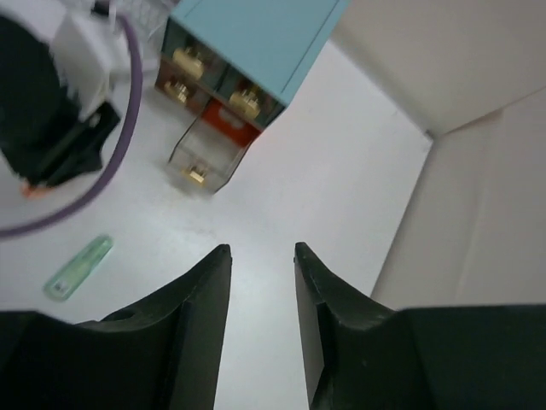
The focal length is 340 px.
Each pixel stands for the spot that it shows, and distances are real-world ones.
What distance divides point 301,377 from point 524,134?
509 millimetres

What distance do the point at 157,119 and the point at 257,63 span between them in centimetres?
17.5

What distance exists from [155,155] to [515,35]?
58.1cm

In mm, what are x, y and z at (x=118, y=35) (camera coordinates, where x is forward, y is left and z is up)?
(244, 115, 126)

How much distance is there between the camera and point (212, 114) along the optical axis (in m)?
0.485

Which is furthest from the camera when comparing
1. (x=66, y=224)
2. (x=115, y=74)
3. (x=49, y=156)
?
(x=66, y=224)

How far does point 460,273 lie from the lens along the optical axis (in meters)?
0.459

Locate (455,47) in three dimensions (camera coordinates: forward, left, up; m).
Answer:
(0.580, -0.314, 0.278)

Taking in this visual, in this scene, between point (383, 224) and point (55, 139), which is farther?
point (383, 224)

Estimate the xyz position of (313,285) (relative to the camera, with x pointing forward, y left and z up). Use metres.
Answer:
(0.096, -0.011, -0.022)

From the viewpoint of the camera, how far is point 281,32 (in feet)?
1.380

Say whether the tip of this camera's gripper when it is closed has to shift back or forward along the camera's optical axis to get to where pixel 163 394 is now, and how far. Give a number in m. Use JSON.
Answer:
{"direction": "back", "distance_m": 0.083}

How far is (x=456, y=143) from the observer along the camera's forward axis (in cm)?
65.9

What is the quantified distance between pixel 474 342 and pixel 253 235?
1.557ft

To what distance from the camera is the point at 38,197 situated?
0.394 metres

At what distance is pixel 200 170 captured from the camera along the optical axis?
1.423ft

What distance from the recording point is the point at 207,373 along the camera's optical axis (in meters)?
0.100

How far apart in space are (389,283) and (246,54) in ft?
1.363

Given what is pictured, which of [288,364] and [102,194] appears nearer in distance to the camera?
[102,194]

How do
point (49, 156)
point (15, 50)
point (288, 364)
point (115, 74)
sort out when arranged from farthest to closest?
1. point (288, 364)
2. point (49, 156)
3. point (115, 74)
4. point (15, 50)

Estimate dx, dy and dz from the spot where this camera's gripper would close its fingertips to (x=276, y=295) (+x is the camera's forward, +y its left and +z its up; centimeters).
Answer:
(34.7, -0.8, -11.1)

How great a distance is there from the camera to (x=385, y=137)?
66.9 centimetres

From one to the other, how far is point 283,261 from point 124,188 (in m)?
0.248

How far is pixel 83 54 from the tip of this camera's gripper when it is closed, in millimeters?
203

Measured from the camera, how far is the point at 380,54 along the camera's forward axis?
2.163 feet

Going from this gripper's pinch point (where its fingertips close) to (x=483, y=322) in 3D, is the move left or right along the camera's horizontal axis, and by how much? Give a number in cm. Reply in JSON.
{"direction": "right", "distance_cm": 2.6}

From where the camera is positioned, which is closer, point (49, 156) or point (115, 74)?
point (115, 74)
